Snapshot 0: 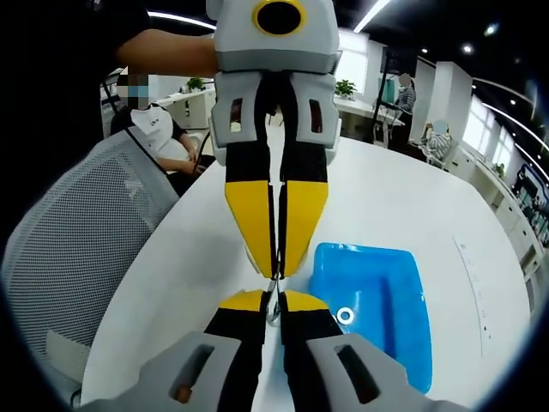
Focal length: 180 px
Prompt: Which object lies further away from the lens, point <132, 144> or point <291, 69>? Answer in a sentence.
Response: Comparing point <291, 69> and point <132, 144>, the more distant object is point <132, 144>.

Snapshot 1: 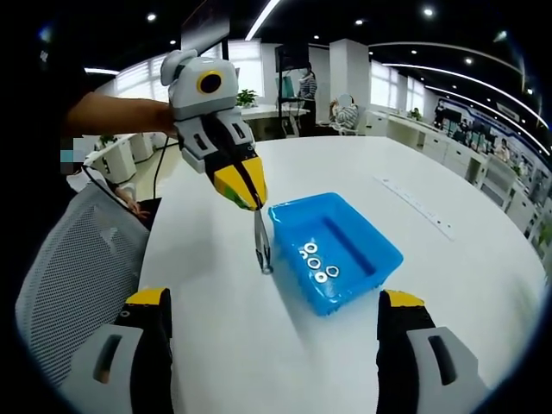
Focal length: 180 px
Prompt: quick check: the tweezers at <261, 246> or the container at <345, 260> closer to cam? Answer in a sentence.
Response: When the tweezers at <261, 246> and the container at <345, 260> are compared by distance to the camera, the closer is the tweezers.

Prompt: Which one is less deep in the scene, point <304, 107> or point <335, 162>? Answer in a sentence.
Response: Between point <304, 107> and point <335, 162>, the one more in the foreground is point <335, 162>.

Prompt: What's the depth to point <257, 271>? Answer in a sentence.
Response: Along the camera's viewing axis, point <257, 271> is 240 mm out.

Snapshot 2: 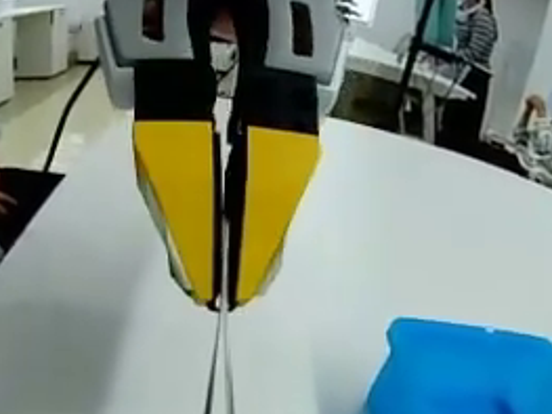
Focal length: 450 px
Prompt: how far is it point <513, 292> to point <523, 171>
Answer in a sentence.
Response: Point <513, 292> and point <523, 171> are 1865 mm apart.

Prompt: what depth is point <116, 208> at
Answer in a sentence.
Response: Point <116, 208> lies at roughly 344 mm from the camera.

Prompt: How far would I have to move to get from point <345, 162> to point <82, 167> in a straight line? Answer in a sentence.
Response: distance from point <345, 162> to point <82, 167> is roughly 309 mm

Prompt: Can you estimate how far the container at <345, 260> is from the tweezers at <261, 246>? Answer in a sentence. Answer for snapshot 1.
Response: The distance from the tweezers at <261, 246> to the container at <345, 260> is 130 mm.

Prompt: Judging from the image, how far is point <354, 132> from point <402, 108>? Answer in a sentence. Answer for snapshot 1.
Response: The distance of point <354, 132> from point <402, 108> is about 4417 mm.

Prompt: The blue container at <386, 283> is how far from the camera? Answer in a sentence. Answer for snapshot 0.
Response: Along the camera's viewing axis, the blue container at <386, 283> is 185 mm out.

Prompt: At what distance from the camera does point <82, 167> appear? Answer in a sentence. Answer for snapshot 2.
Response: The distance from the camera to point <82, 167> is 406 mm.

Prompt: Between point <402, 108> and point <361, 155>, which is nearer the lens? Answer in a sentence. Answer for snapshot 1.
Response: Checking point <361, 155> against point <402, 108>, the one with less depth is point <361, 155>.

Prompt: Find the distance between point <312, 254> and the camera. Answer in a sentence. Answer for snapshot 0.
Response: The range from the camera to point <312, 254> is 227 mm.

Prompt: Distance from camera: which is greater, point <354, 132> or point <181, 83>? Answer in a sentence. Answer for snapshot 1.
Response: For point <354, 132> versus point <181, 83>, the deeper object is point <354, 132>.

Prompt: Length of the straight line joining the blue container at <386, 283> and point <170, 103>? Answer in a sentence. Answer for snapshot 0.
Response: The estimated distance from point <170, 103> to the blue container at <386, 283> is 2984 mm.

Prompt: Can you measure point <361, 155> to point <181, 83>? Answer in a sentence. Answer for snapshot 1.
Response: The distance from point <361, 155> to point <181, 83> is 649 mm.

